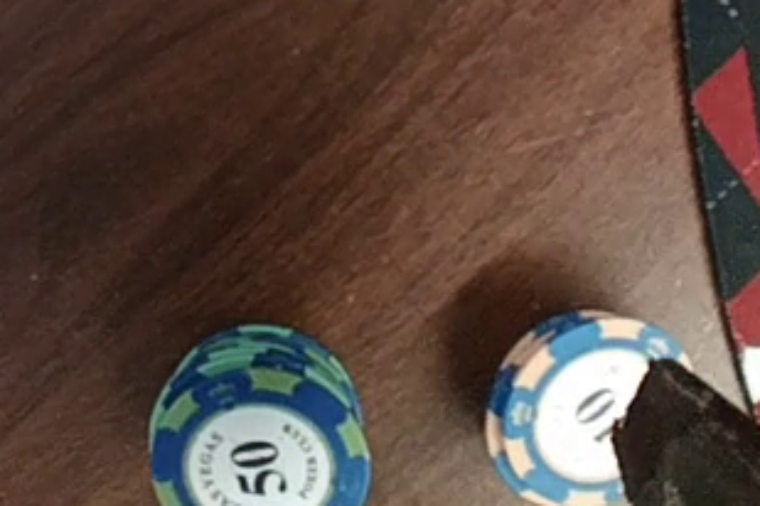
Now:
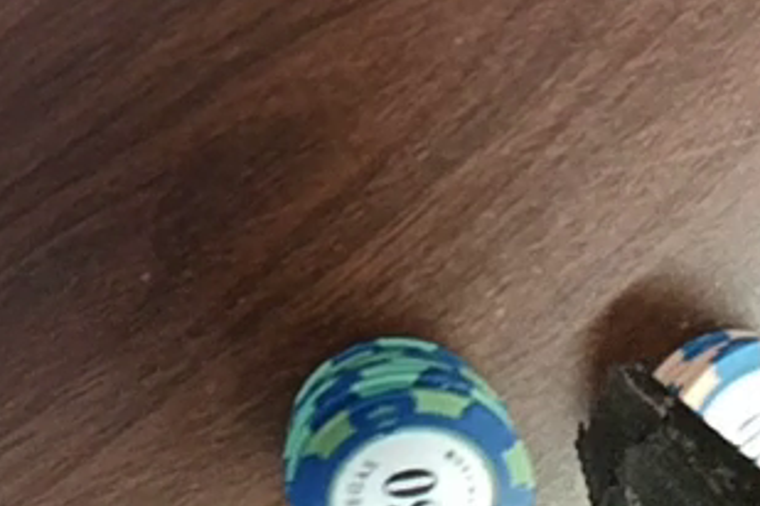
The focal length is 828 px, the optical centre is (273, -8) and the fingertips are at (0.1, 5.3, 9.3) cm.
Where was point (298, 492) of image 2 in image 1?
[157, 462]
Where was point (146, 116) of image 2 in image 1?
[25, 135]
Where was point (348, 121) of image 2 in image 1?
[198, 130]
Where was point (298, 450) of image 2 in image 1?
[155, 425]
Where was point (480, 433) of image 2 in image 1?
[313, 408]
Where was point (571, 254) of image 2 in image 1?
[416, 243]
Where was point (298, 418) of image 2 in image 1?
[160, 398]
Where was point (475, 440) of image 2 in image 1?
[309, 415]
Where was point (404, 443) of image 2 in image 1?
[244, 418]
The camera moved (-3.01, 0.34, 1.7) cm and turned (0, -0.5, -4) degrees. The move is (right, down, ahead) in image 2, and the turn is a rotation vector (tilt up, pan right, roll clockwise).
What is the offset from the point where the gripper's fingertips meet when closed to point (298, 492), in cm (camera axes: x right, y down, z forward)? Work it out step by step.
Match in image 1: (157, 462)
Lens distortion: too large to triangulate
Depth by eye ≈ 11.8 cm
Right of the camera ≈ 0.4 cm
Down from the camera ≈ 8.1 cm
Offset = (right, down, depth) - fingertips = (0.4, 8.1, 11.8) - (0.1, 5.3, 9.3) = (0.3, 2.8, 2.5) cm
Between the fingers? no
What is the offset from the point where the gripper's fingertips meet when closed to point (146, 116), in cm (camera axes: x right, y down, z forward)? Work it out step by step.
Match in image 1: (25, 135)
Lens distortion: too large to triangulate
Depth by eye ≈ 15.7 cm
Right of the camera = (x - centre x) · depth / focal length = (146 - 273) · 15.7 / 828 = -2.4 cm
Down from the camera = (y - centre y) · depth / focal length = (116 - (-8)) · 15.7 / 828 = 2.4 cm
Offset = (right, down, depth) - fingertips = (-2.4, 2.4, 15.7) - (0.1, 5.3, 9.3) = (-2.5, -2.9, 6.4) cm
Between the fingers? no
